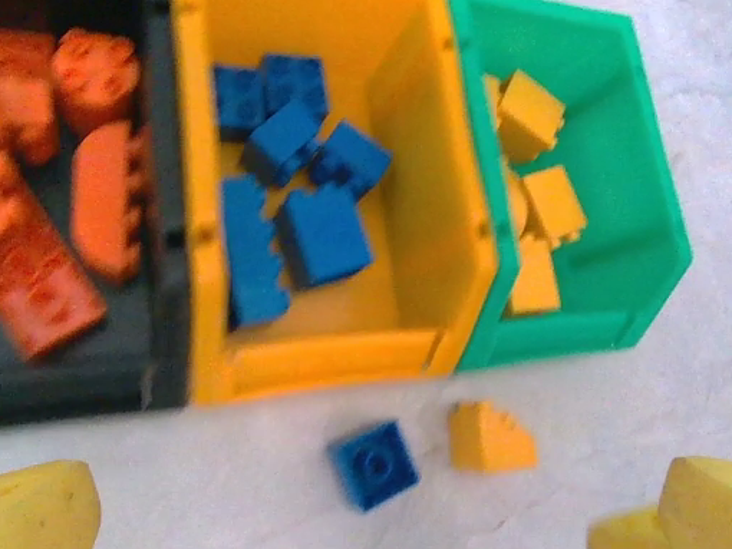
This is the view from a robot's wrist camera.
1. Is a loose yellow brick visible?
yes
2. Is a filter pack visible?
no
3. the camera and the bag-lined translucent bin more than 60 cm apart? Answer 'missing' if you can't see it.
missing
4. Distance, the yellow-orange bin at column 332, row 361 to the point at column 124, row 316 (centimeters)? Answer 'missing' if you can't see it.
9.4 cm
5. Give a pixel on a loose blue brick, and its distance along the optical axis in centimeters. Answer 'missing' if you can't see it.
column 372, row 466, 26.0 cm
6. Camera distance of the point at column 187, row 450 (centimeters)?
24.8 cm
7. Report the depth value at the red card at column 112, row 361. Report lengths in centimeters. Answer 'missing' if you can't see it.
missing
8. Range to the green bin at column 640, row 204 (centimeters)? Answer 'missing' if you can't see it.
29.8 cm
